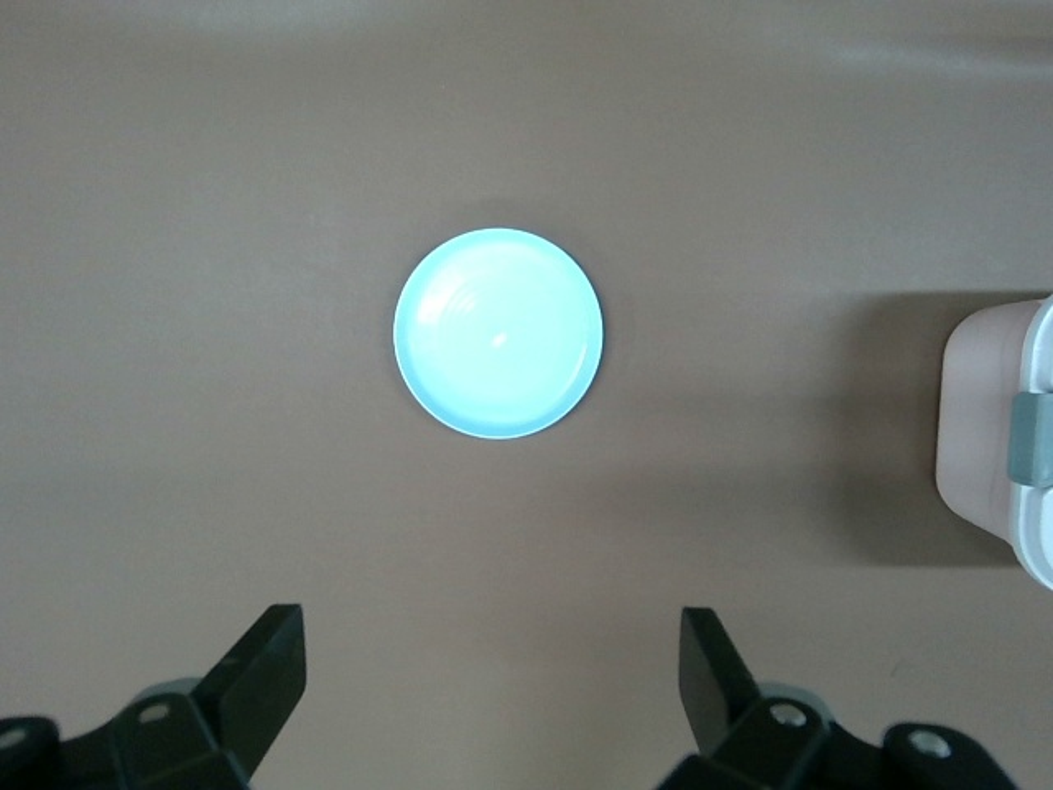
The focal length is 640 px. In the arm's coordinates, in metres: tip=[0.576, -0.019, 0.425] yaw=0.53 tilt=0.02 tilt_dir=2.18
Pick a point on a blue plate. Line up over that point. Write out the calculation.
Blue plate: pixel (499, 321)
Spot straight below the gripper: (522, 438)
Error right in the picture ≈ -0.019 m
Error up in the picture ≈ 0.108 m
Picture right, in the arm's axes = (cos(yaw), sin(yaw)) = (cos(0.53), sin(0.53)) = (0.863, 0.506)
Picture up, in the arm's axes = (-sin(yaw), cos(yaw)) = (-0.506, 0.863)
Move = error right · picture right + error up · picture up = -0.019 · (0.863, 0.506) + 0.108 · (-0.506, 0.863) = (-0.071, 0.084) m
Target = tip + move = (0.576, -0.019) + (-0.071, 0.084) = (0.505, 0.065) m
Distance to move = √((-0.071)² + 0.084²) = 0.110 m
Already lined up (within 0.02 m)? 0.110 ≥ 0.02, so no
